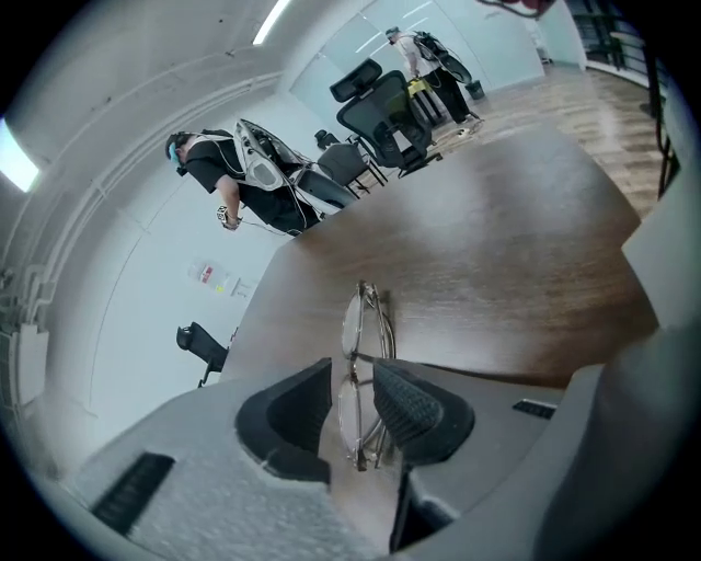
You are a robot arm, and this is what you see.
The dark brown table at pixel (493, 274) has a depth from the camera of 10 cm.
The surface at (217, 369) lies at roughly 105 cm from the camera.
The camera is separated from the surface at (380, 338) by 14 cm.
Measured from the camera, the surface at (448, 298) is 12 cm away.
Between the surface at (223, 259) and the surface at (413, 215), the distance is 229 cm.
